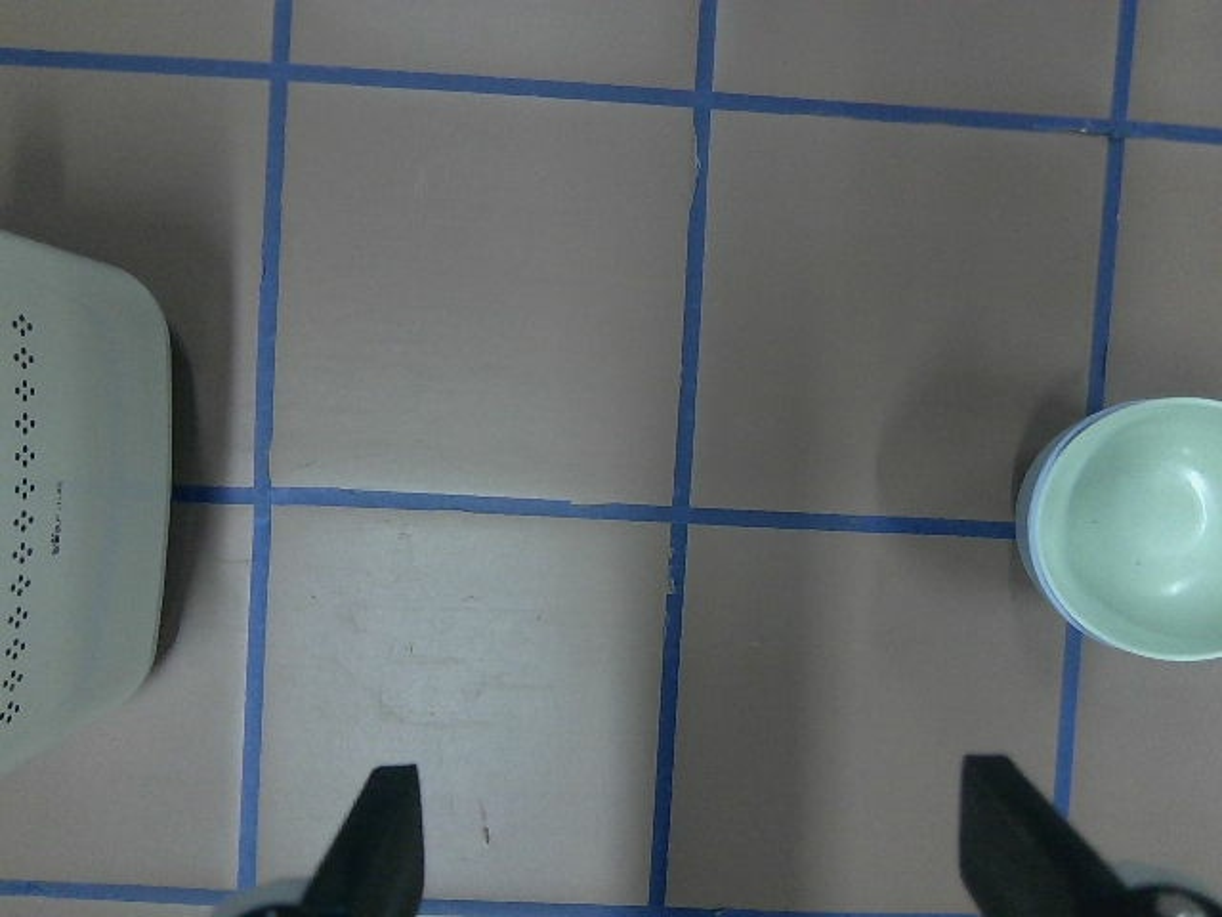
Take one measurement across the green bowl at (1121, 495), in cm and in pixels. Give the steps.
Actual size ≈ 12.8 cm
Edge pixels: (1118, 405), (1118, 646)
Size in pixels = 646 - 405 = 241 px
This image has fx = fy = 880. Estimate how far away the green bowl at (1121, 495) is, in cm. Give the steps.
Distance = focal length × actual size / size in pixels = 880 × 12.8 / 241 = 46.7 cm
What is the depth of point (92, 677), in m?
0.43
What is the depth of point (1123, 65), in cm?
50.8
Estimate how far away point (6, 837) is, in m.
0.51
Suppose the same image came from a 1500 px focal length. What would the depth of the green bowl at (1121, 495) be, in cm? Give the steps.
Distance = focal length × actual size / size in pixels = 1500 × 12.8 / 241 = 79.7 cm
